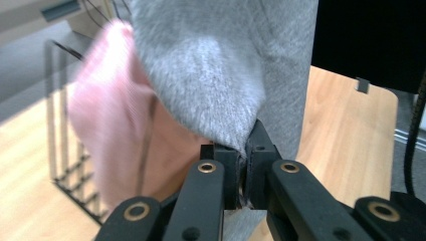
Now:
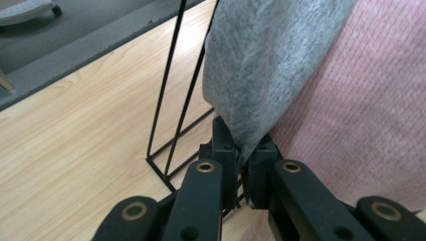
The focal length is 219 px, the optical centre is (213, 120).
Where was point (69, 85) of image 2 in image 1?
out of view
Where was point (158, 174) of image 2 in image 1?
[62, 191]
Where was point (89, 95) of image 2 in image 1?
[6, 146]
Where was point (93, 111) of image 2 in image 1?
[10, 157]
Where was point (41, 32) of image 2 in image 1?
out of view
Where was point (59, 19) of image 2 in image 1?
out of view
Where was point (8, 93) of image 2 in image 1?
out of view
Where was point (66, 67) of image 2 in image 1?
out of view
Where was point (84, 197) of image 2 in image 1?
out of view
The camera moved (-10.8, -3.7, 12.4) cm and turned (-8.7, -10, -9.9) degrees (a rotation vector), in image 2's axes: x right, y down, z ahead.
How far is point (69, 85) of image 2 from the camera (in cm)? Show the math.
Same point in image 1: out of view, so can't triangulate
Depth by eye ~ 29.3 cm
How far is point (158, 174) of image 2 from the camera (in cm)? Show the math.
Same point in image 1: (62, 191)
Lens distortion: small
Without the rotation = (62, 191) rotated by (8.7, 10, 9.9) degrees = (110, 130)
Parallax in x = 110 - 158 = -48 px
Pixels from centre = 110 - 213 = -103 px
Depth = (focal length * move right - pixels from centre * move ahead) / parallax = (219 * (-10.8) - (-103) * 12.4) / (-48) = (-2365.2 - (-1277.2)) / (-48) = -1088 / (-48) = 22.7 cm
